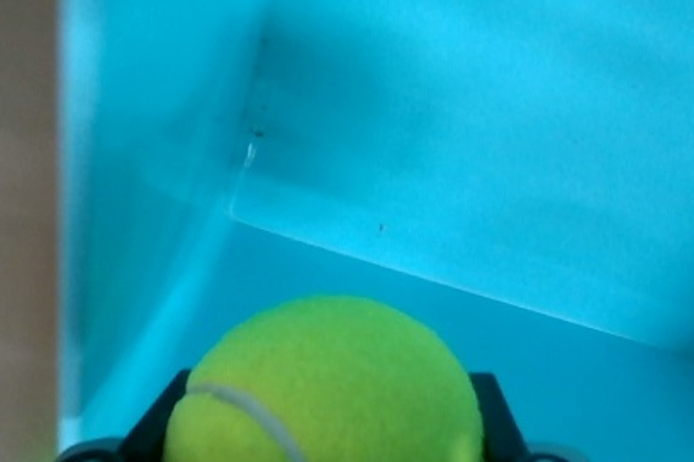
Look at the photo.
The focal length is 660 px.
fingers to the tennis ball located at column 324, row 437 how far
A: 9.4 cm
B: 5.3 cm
B
